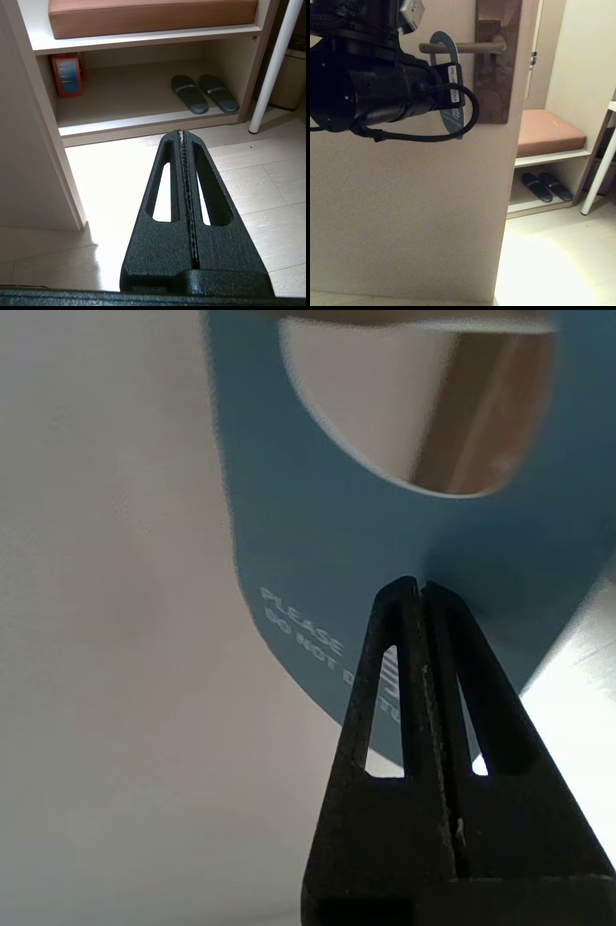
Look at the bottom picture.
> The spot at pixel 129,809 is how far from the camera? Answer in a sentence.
From the viewpoint of this photo, the spot at pixel 129,809 is 41.8 centimetres away.
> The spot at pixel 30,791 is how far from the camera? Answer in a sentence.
From the viewpoint of this photo, the spot at pixel 30,791 is 35.5 centimetres away.
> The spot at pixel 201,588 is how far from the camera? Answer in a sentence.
From the viewpoint of this photo, the spot at pixel 201,588 is 24.7 centimetres away.
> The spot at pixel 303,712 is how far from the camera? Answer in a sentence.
From the viewpoint of this photo, the spot at pixel 303,712 is 37.2 centimetres away.
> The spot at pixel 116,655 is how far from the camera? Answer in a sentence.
From the viewpoint of this photo, the spot at pixel 116,655 is 26.8 centimetres away.
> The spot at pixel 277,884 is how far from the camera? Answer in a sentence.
From the viewpoint of this photo, the spot at pixel 277,884 is 76.5 centimetres away.
